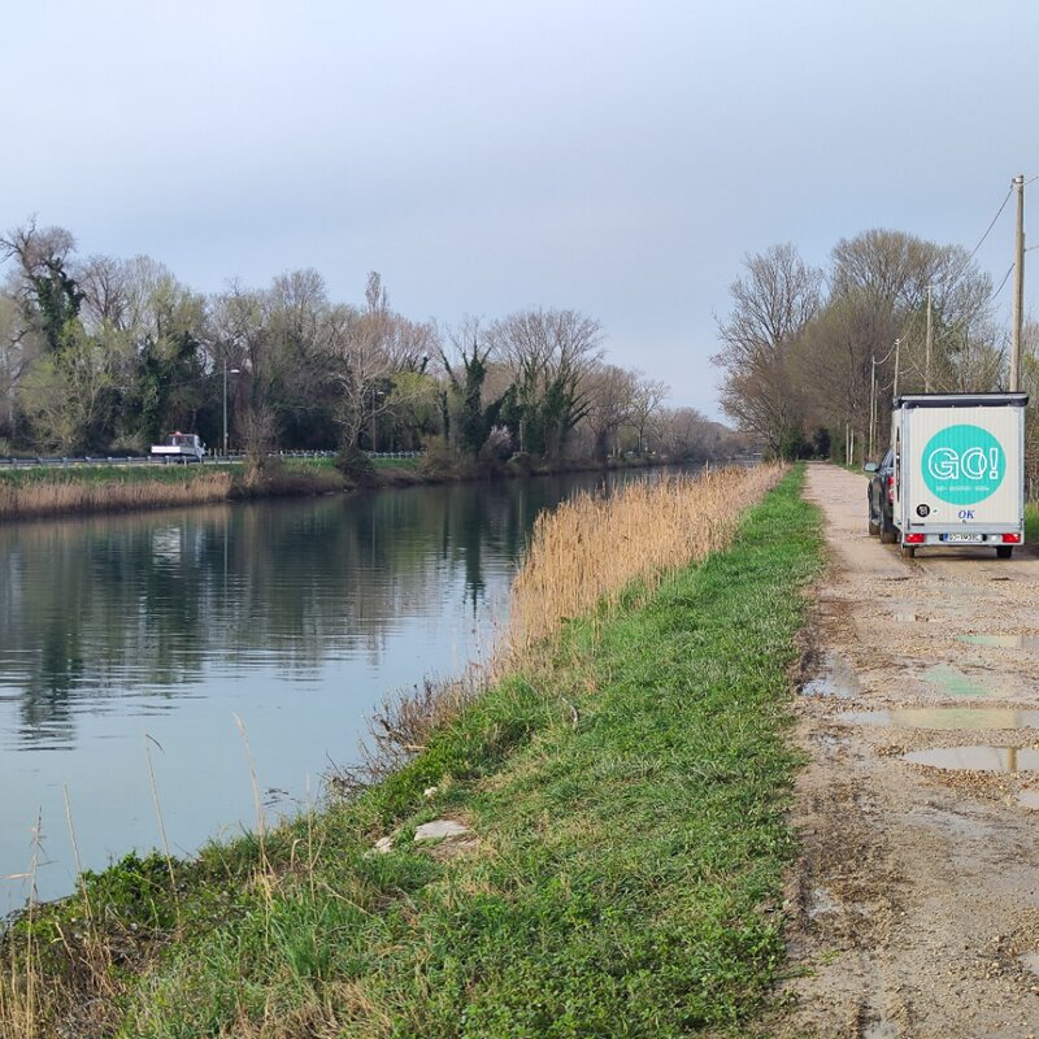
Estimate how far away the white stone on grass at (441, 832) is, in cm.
725.4
